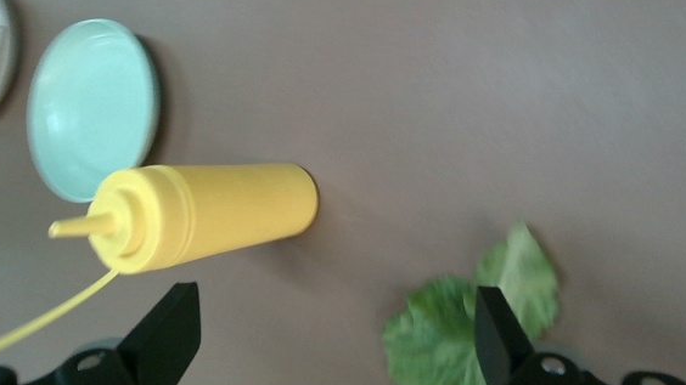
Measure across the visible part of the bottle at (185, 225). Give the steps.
Physical size: about 5.9 cm
Endpoints: (174, 166), (192, 259)
Size in the image = sqrt((192 - 174)^2 + (259 - 166)^2) = 95 px
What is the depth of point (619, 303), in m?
0.302
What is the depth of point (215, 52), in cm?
46.3
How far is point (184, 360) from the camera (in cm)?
13.8
